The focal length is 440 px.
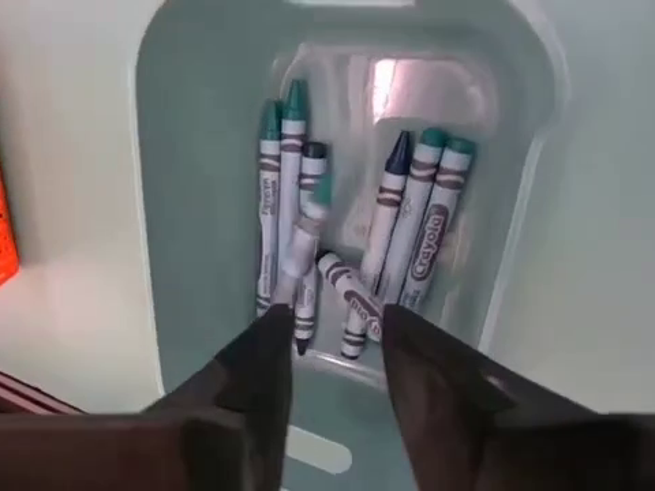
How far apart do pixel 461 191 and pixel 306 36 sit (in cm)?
7.2

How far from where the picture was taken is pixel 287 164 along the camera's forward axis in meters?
0.16

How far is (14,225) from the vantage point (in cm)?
22.7

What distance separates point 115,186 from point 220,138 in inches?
2.58

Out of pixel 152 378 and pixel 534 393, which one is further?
pixel 152 378

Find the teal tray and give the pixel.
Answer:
(172, 205)

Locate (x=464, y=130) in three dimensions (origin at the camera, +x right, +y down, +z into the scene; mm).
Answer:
(42, -35, 139)

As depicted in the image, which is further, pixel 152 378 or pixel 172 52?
pixel 152 378

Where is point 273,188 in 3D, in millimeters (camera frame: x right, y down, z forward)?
(-20, -21, 161)

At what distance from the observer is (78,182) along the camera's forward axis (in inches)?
7.90

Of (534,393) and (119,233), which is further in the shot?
(119,233)

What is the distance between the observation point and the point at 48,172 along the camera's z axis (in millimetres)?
205

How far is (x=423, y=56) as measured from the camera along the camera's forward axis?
0.447 feet

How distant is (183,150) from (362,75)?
0.228 feet

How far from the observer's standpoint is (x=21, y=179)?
0.701ft

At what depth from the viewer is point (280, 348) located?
0.08 meters

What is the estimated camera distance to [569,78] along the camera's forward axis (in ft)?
0.41

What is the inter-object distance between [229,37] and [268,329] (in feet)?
0.37
